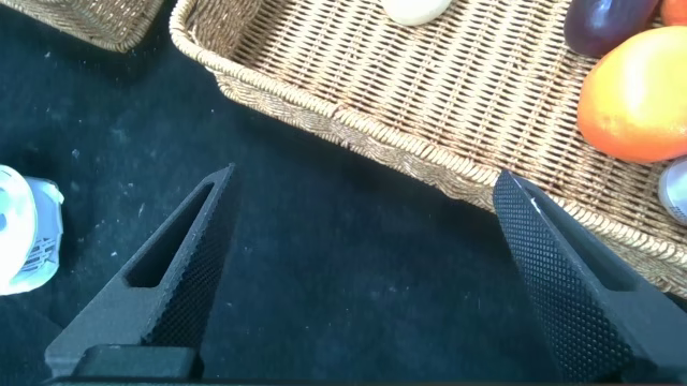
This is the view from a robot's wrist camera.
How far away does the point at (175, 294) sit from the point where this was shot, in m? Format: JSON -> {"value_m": 0.075}
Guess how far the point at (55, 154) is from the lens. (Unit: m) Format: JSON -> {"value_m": 0.304}
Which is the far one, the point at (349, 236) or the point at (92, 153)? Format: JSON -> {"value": "point at (92, 153)"}
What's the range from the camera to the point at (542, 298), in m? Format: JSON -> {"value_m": 0.090}
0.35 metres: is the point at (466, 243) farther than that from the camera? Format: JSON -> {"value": false}
